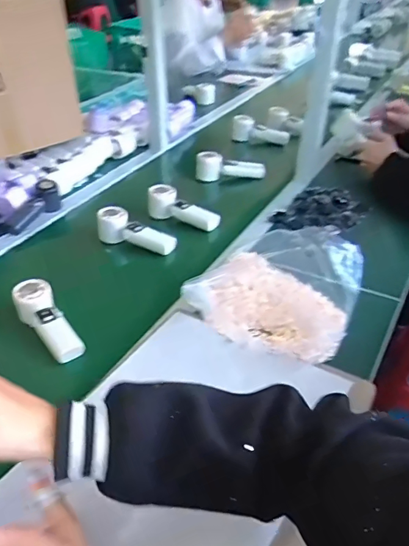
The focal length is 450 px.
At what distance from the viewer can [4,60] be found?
1100 mm

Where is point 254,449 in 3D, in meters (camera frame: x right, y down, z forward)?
(0.039, 0.137, 0.326)

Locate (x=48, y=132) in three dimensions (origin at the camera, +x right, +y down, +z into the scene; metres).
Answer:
(-0.404, -0.344, 1.225)

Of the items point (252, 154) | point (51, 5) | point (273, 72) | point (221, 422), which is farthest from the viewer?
point (273, 72)

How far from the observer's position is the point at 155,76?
1257 millimetres

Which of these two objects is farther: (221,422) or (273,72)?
(273,72)

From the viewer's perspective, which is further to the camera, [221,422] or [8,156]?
[8,156]

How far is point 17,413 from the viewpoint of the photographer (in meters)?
0.302

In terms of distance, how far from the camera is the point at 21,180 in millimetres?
1070

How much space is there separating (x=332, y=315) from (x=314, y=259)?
0.108 m

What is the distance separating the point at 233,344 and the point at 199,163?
2.195ft

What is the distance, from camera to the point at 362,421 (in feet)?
1.138

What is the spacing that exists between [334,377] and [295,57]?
1.895 m

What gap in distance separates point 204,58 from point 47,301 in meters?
1.607

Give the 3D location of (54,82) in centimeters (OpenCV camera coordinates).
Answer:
(-36.7, -44.3, 118.2)

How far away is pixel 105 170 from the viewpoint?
122.4 centimetres

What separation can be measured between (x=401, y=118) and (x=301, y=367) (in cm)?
80.1

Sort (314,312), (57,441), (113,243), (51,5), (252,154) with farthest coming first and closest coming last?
(252,154)
(51,5)
(113,243)
(314,312)
(57,441)

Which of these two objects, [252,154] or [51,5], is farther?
[252,154]

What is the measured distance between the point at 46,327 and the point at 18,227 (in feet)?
1.226

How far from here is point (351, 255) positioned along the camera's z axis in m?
0.782

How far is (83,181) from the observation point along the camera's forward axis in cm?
117.6

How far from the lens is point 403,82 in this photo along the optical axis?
6.360ft
